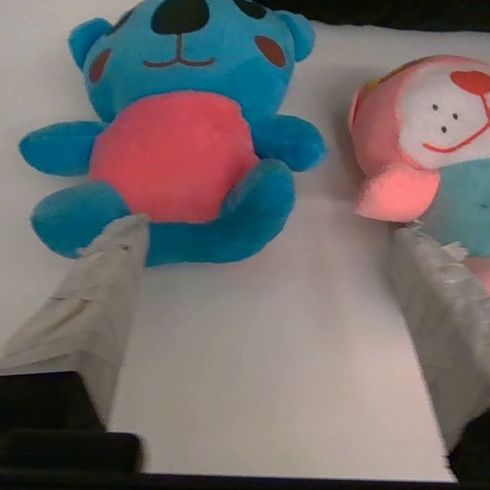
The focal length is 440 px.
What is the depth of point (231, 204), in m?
0.202
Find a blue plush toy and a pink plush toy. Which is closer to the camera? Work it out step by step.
Blue plush toy: at (192, 152), depth ≈ 21.1 cm
Pink plush toy: at (447, 123), depth ≈ 25.0 cm
Depths: 21.1 < 25.0
Closer: blue plush toy
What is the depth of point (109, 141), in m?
0.219
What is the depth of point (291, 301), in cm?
24.9
